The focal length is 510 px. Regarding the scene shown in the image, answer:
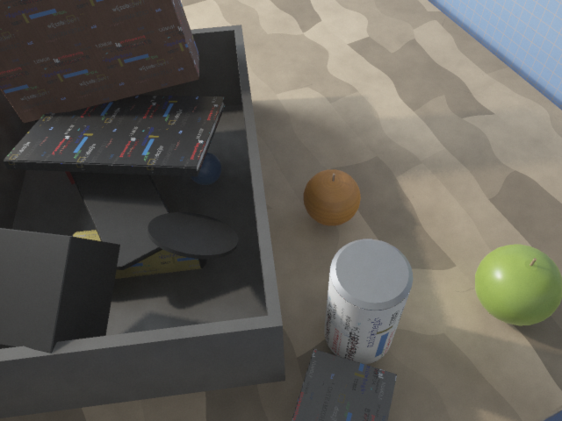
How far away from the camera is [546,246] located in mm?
562

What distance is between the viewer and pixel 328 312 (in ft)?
1.480

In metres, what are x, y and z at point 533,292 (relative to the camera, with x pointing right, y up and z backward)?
(0.225, -0.073, -0.457)

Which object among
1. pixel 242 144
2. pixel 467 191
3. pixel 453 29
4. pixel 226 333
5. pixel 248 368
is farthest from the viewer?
pixel 453 29

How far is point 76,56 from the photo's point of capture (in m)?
0.526

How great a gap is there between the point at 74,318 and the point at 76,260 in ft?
0.153

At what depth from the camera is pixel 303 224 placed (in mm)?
589

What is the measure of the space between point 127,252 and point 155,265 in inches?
1.24

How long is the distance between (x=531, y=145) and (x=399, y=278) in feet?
1.204

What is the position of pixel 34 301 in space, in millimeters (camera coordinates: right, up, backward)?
(-184, -68, -383)

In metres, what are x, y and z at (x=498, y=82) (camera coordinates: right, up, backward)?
(0.311, 0.183, -0.733)

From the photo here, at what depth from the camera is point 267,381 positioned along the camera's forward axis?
1.562 feet

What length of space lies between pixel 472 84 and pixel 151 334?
57.8cm

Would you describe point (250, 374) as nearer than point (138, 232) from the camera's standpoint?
Yes

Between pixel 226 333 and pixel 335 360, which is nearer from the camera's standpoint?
pixel 226 333

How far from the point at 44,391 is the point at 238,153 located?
0.350m

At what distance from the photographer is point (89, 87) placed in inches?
21.73

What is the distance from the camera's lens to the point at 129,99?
23.00 inches

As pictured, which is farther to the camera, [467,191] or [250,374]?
[467,191]

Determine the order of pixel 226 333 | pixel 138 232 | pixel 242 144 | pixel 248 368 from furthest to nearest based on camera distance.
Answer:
pixel 242 144
pixel 138 232
pixel 248 368
pixel 226 333

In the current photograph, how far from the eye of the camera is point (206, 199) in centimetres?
61.1

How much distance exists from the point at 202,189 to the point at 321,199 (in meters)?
0.158

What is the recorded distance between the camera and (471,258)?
0.556 m
